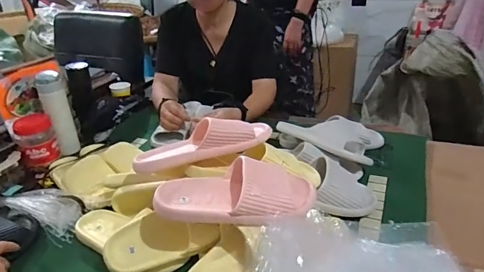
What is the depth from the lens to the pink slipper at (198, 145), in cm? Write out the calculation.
Edge pixels: (132, 162), (272, 129)
True size across the line of sight ≈ 27.4 cm
Apparent size = √((272 − 132)² + (162 − 129)²) = 144 px
Focal length ≈ 370 px
Distance = focal length × true size ÷ apparent size = 370 × 27.4 ÷ 144 = 70.4 cm
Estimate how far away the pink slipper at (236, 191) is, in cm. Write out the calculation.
Edge pixels: (157, 187), (316, 196)
True size across the line of sight ≈ 25.7 cm
Apparent size = √((316 − 157)² + (196 − 187)²) = 159 px
Distance = focal length × true size ÷ apparent size = 370 × 25.7 ÷ 159 = 59.8 cm
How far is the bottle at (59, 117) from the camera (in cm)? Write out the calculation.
Edge pixels: (44, 70), (74, 153)
True size across the line of sight ≈ 23.6 cm
Apparent size = √((74 − 44)² + (153 − 70)²) = 88 px
Distance = focal length × true size ÷ apparent size = 370 × 23.6 ÷ 88 = 99.2 cm
